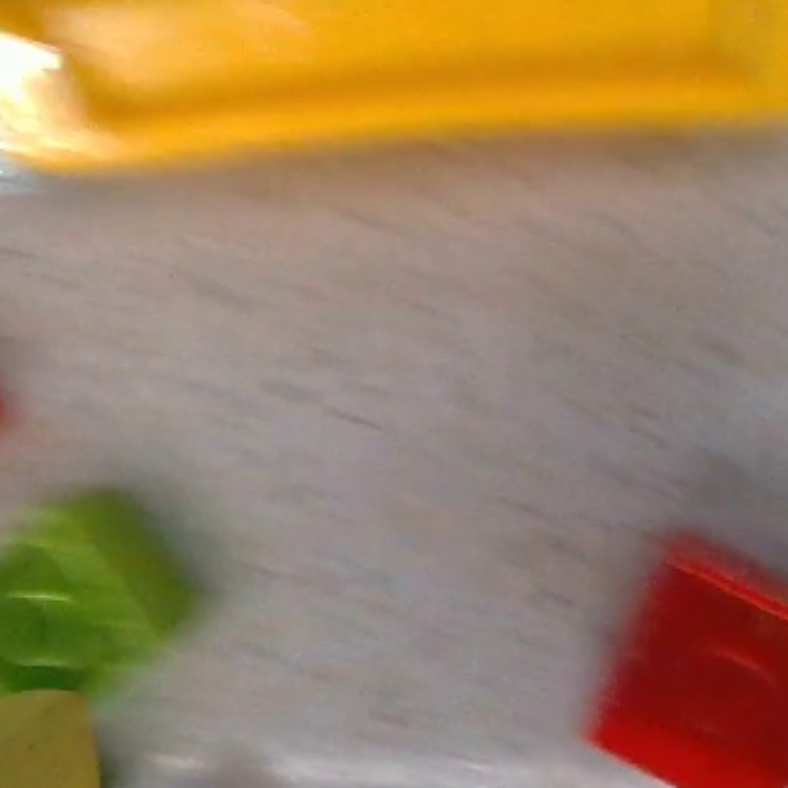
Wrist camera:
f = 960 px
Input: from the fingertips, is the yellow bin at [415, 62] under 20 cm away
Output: Yes
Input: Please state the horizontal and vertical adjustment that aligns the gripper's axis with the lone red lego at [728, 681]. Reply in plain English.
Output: It's 3.7 cm right and 2.7 cm down in the gripper's frame.
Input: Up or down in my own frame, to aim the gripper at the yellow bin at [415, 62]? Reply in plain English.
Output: For pointing at the yellow bin at [415, 62], the required vertical shift in the end effector's frame is up.
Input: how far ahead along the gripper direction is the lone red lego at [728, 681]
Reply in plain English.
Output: Around 3.7 cm forward.
